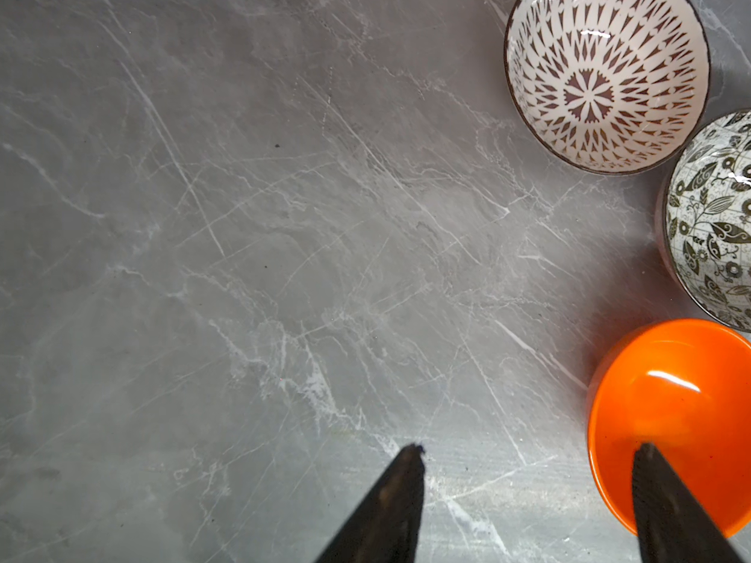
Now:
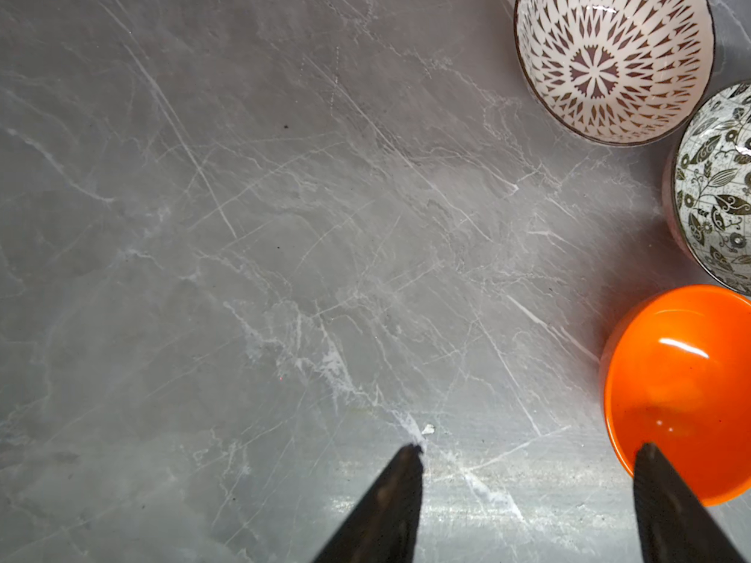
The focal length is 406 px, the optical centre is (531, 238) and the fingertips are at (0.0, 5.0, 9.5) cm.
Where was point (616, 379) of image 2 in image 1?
[602, 411]
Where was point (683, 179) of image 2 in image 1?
[678, 205]
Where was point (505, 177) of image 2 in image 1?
[496, 200]
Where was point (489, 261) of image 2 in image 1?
[477, 285]
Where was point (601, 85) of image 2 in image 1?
[596, 109]
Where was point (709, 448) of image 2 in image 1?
[699, 484]
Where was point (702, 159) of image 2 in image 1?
[698, 186]
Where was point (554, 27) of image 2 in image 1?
[549, 51]
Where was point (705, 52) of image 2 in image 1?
[700, 80]
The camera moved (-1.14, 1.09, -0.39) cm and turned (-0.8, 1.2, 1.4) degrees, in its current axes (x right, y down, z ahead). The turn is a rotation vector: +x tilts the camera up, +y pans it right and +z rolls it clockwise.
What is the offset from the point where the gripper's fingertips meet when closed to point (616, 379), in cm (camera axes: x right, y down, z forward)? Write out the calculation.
Same point in image 1: (602, 411)
Lens distortion: small, but non-square pixels can throw off triangulation
Estimated depth ≈ 24.3 cm
Right of the camera ≈ 5.1 cm
Down from the camera ≈ 7.9 cm
Offset = (right, down, depth) − fingertips = (5.1, 7.9, 24.3) − (0.0, 5.0, 9.5) = (5.1, 2.9, 14.8) cm
Between the fingers? no
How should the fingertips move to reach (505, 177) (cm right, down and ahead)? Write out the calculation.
Same point in image 1: (496, 200)
Lens distortion: small
With the camera's turn undone = (496, 200) rotated by (0.8, -1.2, -1.4) degrees = (486, 195)
Parallax in x = 486 − 505 = -19 px
Pixels from centre = 486 − 531 = -45 px
Depth = (focal length × move right − pixels from centre × move ahead) ÷ parallax = (406 × (-1.14) − (-45) × (-0.39)) ÷ (-19) = (-462.84 − 17.55) ÷ (-19) = -480.39 ÷ (-19) = 25.3 cm
Right of the camera ≈ -1.6 cm
Down from the camera ≈ -3.6 cm
Offset = (right, down, depth) − fingertips = (-1.6, -3.6, 25.3) − (0.0, 5.0, 9.5) = (-1.6, -8.6, 15.8) cm
Between the fingers? no
